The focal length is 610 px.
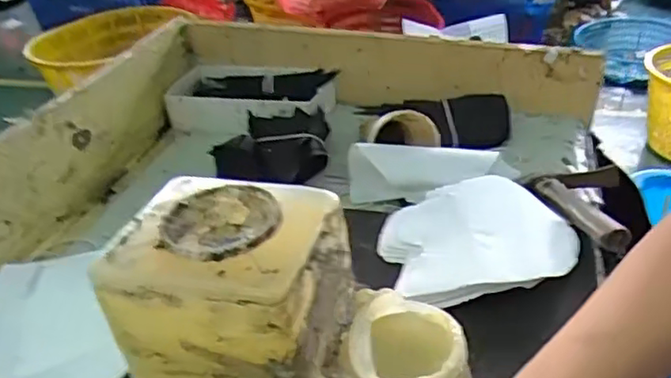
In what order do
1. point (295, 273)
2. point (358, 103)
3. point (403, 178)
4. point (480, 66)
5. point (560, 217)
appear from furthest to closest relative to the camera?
point (358, 103), point (480, 66), point (403, 178), point (560, 217), point (295, 273)

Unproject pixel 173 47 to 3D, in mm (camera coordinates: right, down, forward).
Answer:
(-197, -173, 821)

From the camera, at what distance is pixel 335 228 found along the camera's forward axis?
37.5 cm

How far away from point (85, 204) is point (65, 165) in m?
0.051

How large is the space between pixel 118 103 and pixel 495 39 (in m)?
0.450

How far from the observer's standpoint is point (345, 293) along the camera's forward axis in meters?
0.398

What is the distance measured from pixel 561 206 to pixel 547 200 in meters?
0.016

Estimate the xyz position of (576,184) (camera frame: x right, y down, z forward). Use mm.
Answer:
(247, -6, 605)

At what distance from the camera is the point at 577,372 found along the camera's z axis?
0.790 ft

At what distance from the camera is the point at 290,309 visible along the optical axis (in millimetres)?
324

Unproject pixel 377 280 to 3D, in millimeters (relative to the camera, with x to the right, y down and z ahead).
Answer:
(35, 77, 514)

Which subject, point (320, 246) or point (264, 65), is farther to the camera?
point (264, 65)

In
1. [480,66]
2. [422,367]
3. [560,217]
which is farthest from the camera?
[480,66]

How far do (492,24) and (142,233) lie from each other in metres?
0.551

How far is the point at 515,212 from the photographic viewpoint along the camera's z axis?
526mm

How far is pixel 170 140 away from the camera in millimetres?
813

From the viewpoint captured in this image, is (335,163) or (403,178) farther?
(335,163)

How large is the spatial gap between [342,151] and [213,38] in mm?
275

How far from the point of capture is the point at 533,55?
0.741 meters

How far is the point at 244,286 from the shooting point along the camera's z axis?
0.322 metres

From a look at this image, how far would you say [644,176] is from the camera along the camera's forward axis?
2.781ft

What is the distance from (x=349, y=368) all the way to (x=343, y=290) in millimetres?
52
